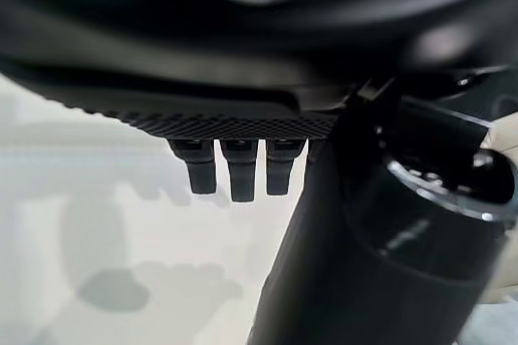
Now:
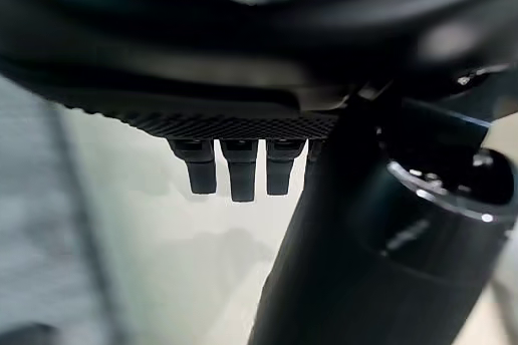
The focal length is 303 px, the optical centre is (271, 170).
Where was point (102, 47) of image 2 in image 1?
on the gripper
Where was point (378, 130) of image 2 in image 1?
on the gripper
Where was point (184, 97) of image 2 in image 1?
on the gripper
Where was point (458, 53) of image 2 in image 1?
on the gripper
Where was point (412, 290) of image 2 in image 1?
on the gripper
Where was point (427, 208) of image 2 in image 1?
on the gripper
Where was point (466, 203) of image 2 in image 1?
on the gripper
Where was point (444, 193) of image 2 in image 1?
on the gripper
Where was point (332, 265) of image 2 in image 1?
on the gripper
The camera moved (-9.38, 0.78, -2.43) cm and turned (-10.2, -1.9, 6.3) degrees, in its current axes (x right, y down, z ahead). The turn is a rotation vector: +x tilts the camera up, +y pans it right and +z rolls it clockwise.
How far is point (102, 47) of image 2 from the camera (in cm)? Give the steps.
Same point in image 1: it moves with the camera, so can't triangulate
Depth ≈ 5.7 cm
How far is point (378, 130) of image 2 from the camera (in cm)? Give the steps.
Same point in image 1: it moves with the camera, so can't triangulate
Depth ≈ 6.5 cm
